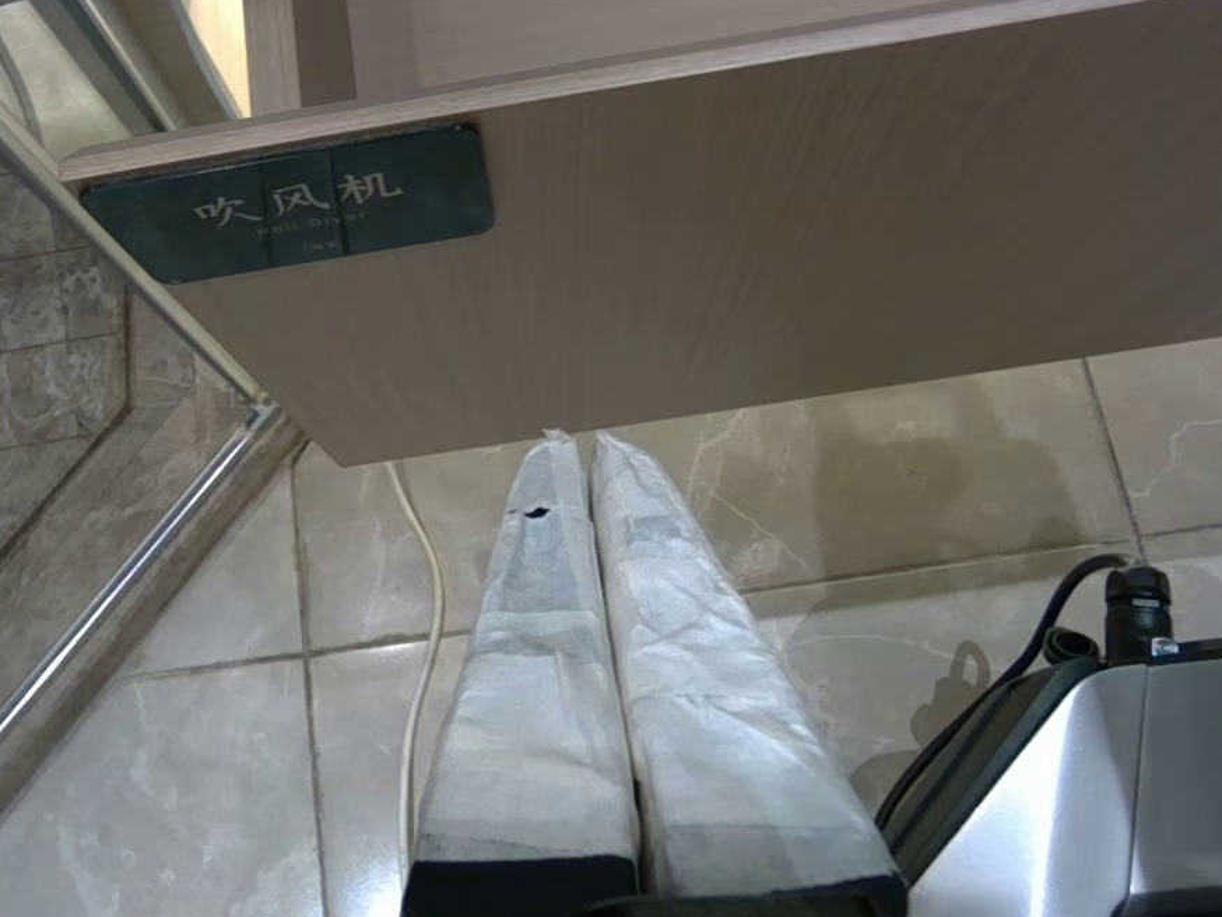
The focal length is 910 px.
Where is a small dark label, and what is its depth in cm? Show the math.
Location: (387, 192)
Endpoints: (116, 238), (486, 176)
Apparent span = √((486 − 116)² + (238 − 176)²) = 375 px
True span ≈ 9.7 cm
Depth = focal length × true span / apparent span = 910 × 9.7 / 375 = 23.5 cm
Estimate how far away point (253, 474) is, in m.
0.637
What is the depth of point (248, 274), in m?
0.262
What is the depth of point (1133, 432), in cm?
62.1
